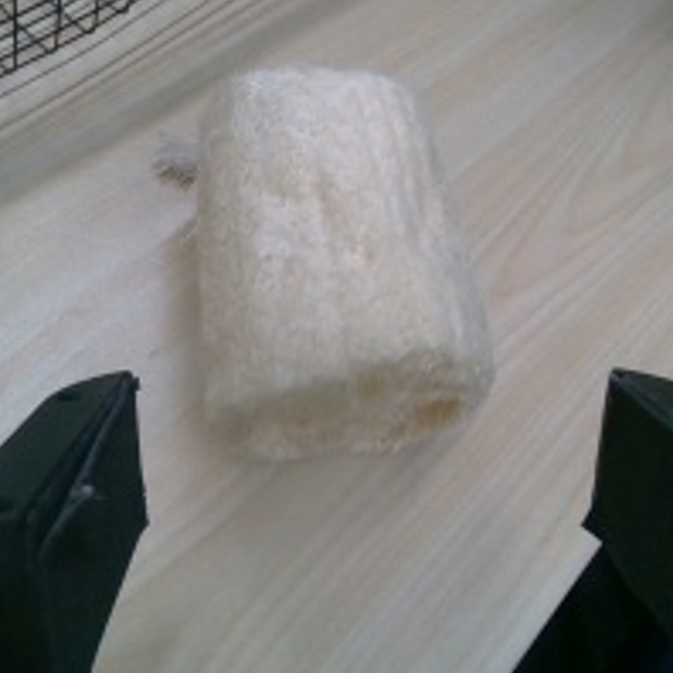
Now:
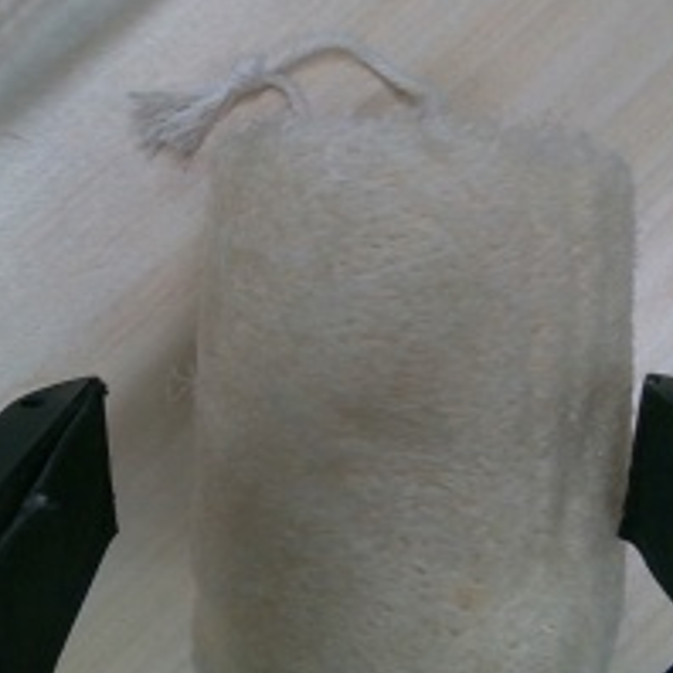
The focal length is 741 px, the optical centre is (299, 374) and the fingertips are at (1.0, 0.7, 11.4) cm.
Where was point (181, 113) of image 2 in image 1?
[185, 153]
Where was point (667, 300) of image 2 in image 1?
[500, 298]
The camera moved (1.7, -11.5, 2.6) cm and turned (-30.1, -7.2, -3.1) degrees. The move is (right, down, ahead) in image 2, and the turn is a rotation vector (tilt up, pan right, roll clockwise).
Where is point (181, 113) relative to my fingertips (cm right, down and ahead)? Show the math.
In image 1: (185, 153)
Lens distortion: small
With the camera's turn undone = (185, 153) rotated by (30.1, 7.2, 3.1) degrees = (285, -411)
Disparity in y = -411 - 113 = -524 px
Pixels from centre = -411 - 374 = -785 px
Depth = (focal length * move down - pixels from centre * move ahead) / disparity = (741 * (-11.5) - (-785) * 2.6) / (-524) = (-8521.5 - (-2041)) / (-524) = -6480.5 / (-524) = 12.4 cm
Right of the camera = (x - centre x) * depth / focal length = (181 - 299) * 12.4 / 741 = -2.0 cm
Down from the camera = (y - centre y) * depth / focal length = (113 - 374) * 12.4 / 741 = -4.4 cm
Offset = (right, down, depth) - fingertips = (-2.0, -4.4, 12.4) - (1.0, 0.7, 11.4) = (-3.0, -5.1, 1.0) cm
Would the fingertips close on that exact spot? no
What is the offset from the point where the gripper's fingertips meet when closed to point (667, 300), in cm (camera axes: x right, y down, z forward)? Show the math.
In image 1: (500, 298)
Lens distortion: small
With the camera's turn undone = (500, 298) rotated by (30.1, 7.2, 3.1) degrees = (684, -162)
Disparity in y = -162 - 300 = -462 px
Pixels from centre = -162 - 374 = -536 px
Depth = (focal length * move down - pixels from centre * move ahead) / disparity = (741 * (-11.5) - (-536) * 2.6) / (-462) = (-8521.5 - (-1393.6)) / (-462) = -7127.9 / (-462) = 15.4 cm
Right of the camera = (x - centre x) * depth / focal length = (667 - 299) * 15.4 / 741 = 7.6 cm
Down from the camera = (y - centre y) * depth / focal length = (300 - 374) * 15.4 / 741 = -1.5 cm
Offset = (right, down, depth) - fingertips = (7.6, -1.5, 15.4) - (1.0, 0.7, 11.4) = (6.6, -2.2, 4.0) cm
Would the fingertips close on that exact spot? no
